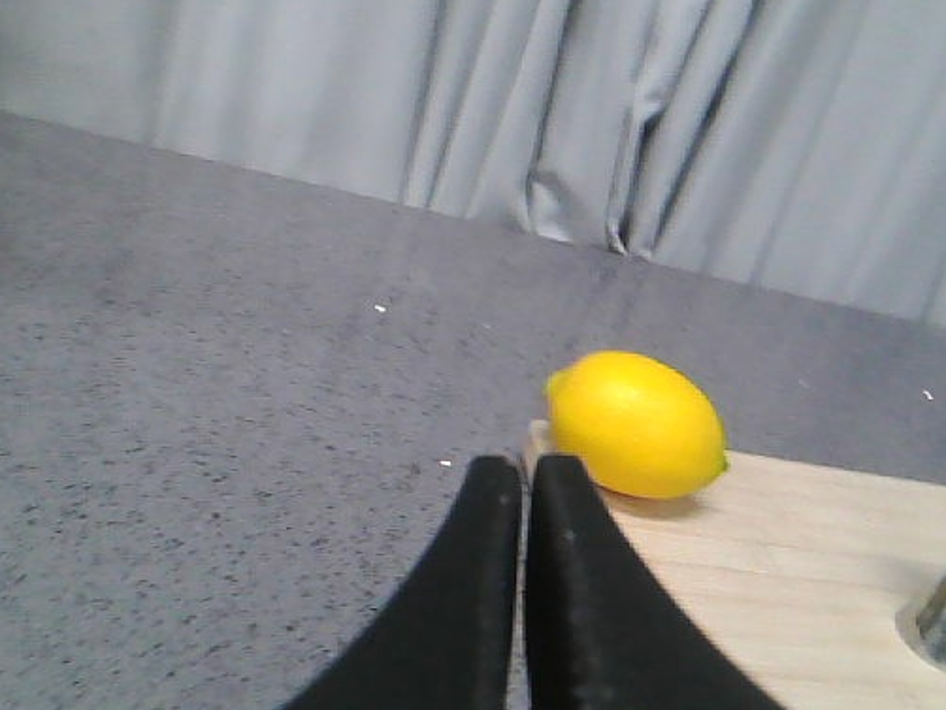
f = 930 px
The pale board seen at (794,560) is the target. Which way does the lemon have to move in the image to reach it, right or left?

right

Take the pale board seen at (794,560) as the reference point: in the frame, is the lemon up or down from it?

up

